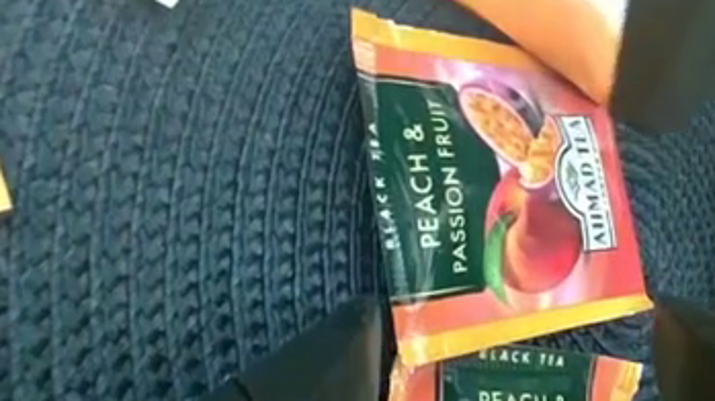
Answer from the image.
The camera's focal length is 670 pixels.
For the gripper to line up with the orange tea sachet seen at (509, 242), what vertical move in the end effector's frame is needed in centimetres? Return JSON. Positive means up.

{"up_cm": 0.4}

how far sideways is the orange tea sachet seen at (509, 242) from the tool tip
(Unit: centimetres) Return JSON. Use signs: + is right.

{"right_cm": 0.3}

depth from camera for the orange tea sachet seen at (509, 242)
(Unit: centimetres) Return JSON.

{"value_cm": 13.5}

